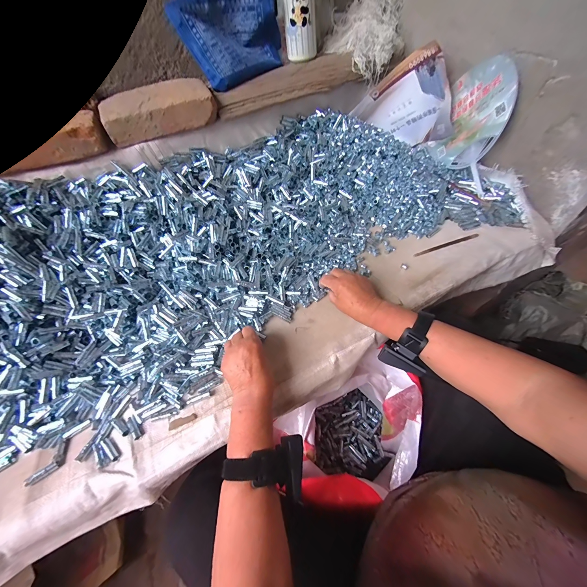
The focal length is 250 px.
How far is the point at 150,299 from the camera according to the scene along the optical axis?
0.514m

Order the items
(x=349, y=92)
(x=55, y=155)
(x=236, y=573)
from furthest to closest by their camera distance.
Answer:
1. (x=349, y=92)
2. (x=55, y=155)
3. (x=236, y=573)

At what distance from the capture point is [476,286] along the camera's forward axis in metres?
0.566

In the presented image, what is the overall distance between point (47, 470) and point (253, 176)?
67.8 centimetres

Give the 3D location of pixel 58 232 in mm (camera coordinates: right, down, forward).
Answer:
(-476, -124, 510)

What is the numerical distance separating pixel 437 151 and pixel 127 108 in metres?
0.752

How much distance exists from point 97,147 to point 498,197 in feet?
2.951

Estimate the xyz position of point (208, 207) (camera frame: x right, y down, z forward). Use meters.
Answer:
(-0.197, -0.198, 0.584)

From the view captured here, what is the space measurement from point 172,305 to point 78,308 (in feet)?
0.558

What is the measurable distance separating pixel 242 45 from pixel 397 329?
749 mm

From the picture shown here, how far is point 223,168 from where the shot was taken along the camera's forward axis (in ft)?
2.103

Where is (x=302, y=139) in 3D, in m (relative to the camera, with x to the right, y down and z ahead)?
(0.024, -0.414, 0.679)

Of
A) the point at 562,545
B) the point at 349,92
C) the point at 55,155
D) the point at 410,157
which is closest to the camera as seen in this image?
the point at 562,545

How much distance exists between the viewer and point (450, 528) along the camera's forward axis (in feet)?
0.866

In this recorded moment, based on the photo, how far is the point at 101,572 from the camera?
0.597 meters

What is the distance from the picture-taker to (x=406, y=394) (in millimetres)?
502

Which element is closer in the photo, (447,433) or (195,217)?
(447,433)

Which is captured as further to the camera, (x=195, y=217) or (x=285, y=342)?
(x=195, y=217)

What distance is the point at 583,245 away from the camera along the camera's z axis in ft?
4.225

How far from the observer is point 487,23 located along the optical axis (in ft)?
1.590

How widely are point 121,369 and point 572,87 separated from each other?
0.935m

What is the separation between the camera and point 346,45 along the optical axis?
0.658 meters

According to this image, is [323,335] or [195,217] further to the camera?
[195,217]
